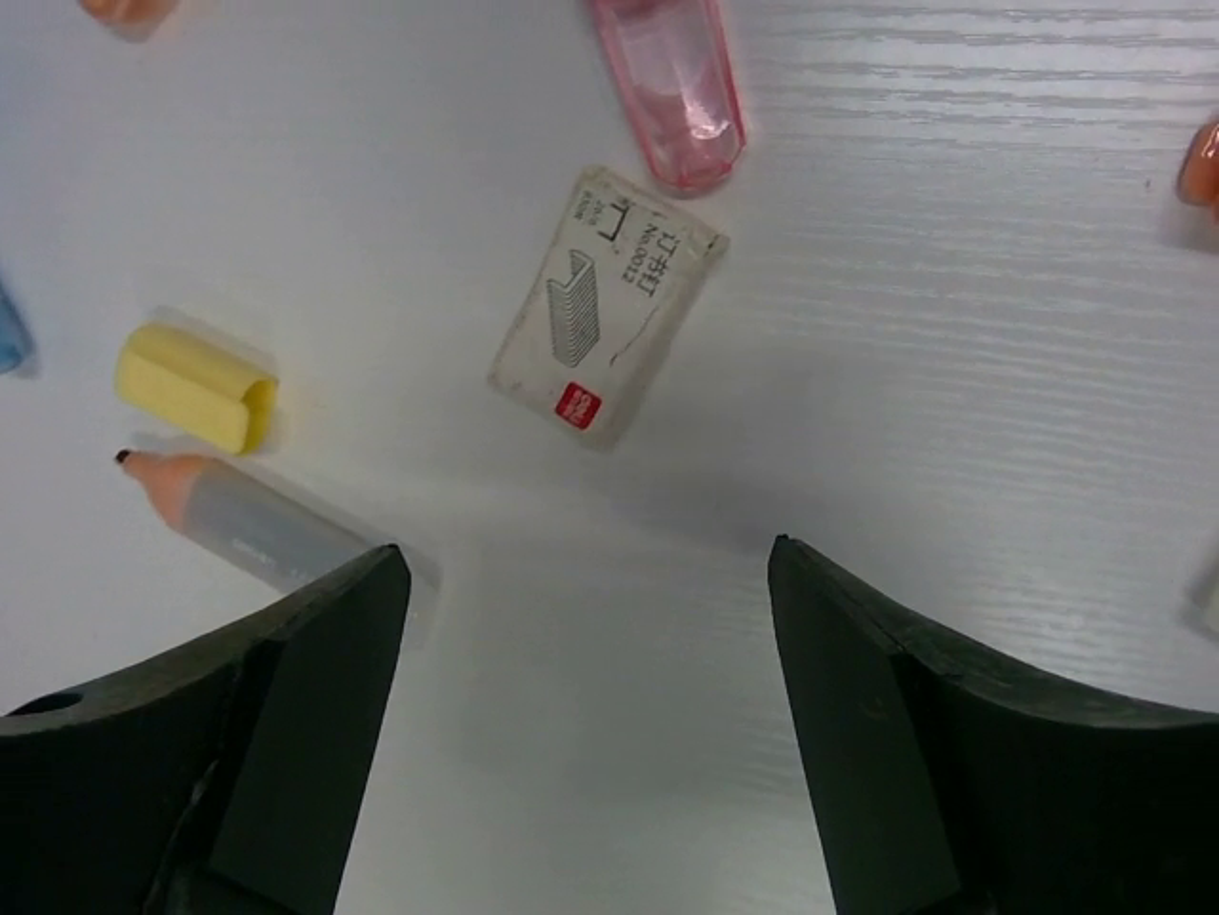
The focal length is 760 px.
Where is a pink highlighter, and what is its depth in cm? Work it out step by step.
Position in the image: (667, 48)
Edge pixels: (624, 101), (729, 75)
Apparent size = √((729 − 624)² + (101 − 75)²) = 108 px
Physical size ≈ 2.2 cm
Depth = focal length × physical size / apparent size = 760 × 2.2 / 108 = 15.5 cm
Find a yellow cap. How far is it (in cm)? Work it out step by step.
Position in the image: (176, 376)
Edge pixels: (123, 349), (267, 421)
Apparent size = √((267 − 123)² + (421 − 349)²) = 161 px
Physical size ≈ 4.1 cm
Depth = focal length × physical size / apparent size = 760 × 4.1 / 161 = 19.4 cm
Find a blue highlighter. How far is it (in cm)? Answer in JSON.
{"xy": [14, 338], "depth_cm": 22.0}
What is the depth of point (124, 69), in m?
0.193
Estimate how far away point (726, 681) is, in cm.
19.2
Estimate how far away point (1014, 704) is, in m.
0.070
